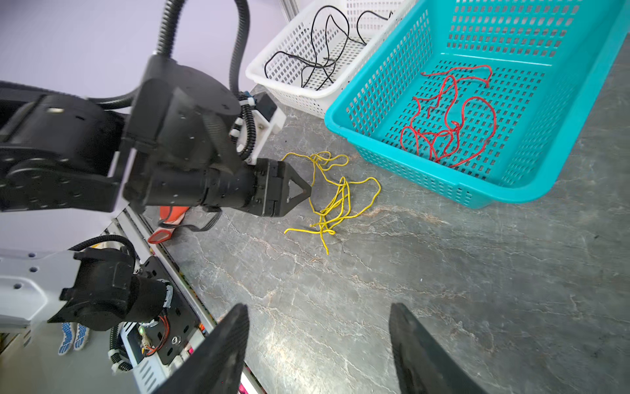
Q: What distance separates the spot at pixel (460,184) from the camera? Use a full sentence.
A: The range from the camera to the spot at pixel (460,184) is 217 millimeters.
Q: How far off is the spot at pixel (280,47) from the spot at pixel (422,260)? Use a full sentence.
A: The spot at pixel (422,260) and the spot at pixel (280,47) are 521 millimeters apart.
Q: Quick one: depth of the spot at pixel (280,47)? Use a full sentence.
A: From the lens, the spot at pixel (280,47) is about 527 millimeters away.
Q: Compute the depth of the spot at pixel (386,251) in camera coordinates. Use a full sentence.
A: The distance from the camera to the spot at pixel (386,251) is 312 millimeters.
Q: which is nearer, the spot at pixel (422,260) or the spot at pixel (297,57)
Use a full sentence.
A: In the depth comparison of the spot at pixel (422,260) and the spot at pixel (297,57), the closer one is the spot at pixel (422,260).
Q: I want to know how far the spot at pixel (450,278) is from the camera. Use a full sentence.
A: Judging by eye, the spot at pixel (450,278) is 272 millimeters from the camera.
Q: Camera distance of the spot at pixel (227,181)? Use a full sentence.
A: The distance between the lens and the spot at pixel (227,181) is 244 millimeters.
